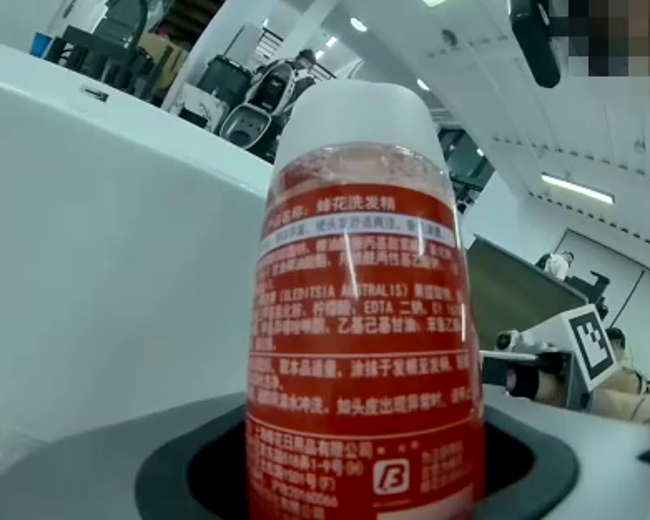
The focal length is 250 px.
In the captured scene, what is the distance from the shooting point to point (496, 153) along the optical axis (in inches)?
149.82

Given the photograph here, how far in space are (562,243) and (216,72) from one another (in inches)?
252.53

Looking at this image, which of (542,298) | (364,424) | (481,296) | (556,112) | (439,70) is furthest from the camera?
(439,70)

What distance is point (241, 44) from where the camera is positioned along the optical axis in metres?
3.220

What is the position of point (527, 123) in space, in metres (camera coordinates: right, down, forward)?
(2.793, -1.979, 2.610)

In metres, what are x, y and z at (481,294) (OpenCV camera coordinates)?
(0.570, 0.129, 0.807)

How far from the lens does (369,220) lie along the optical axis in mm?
69

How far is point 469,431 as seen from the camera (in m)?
0.057

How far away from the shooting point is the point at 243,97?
2656 mm

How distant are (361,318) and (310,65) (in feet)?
9.189

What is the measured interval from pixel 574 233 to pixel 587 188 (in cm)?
190.7

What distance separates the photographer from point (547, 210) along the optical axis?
158.11 inches

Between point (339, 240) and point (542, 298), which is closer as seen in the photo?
point (339, 240)

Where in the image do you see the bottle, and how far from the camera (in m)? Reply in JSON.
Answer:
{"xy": [359, 399], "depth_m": 0.057}

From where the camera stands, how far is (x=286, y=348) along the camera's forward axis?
0.218ft

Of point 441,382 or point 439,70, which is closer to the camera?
point 441,382

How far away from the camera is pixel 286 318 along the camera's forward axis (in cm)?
6.9

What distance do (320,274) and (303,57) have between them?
9.332ft
